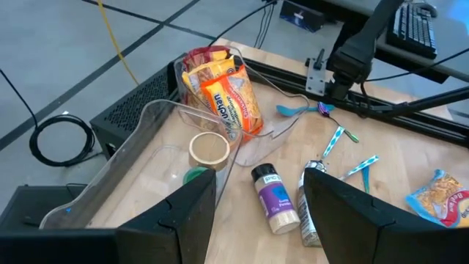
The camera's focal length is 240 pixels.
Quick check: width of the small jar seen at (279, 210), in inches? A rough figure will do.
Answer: 2
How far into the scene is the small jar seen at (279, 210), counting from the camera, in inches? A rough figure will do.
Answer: 14
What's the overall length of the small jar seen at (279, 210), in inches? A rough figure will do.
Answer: 5
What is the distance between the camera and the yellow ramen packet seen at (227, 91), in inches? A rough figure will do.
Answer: 18
